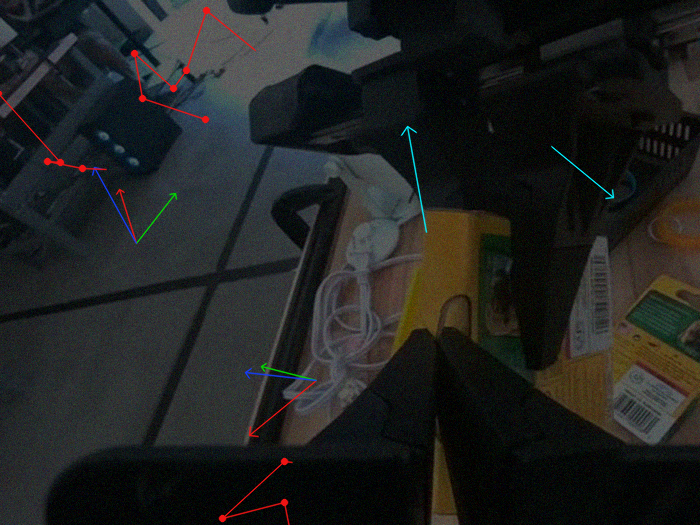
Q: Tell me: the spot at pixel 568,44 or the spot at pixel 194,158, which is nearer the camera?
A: the spot at pixel 568,44
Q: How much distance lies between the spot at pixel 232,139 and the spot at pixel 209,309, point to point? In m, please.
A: 1.38m
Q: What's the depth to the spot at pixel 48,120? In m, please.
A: 3.40m
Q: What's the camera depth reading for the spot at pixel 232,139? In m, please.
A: 3.12m
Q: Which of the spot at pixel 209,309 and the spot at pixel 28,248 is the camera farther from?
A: the spot at pixel 28,248
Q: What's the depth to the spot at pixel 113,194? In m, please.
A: 3.62m
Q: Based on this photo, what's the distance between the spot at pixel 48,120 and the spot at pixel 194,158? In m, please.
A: 1.06m
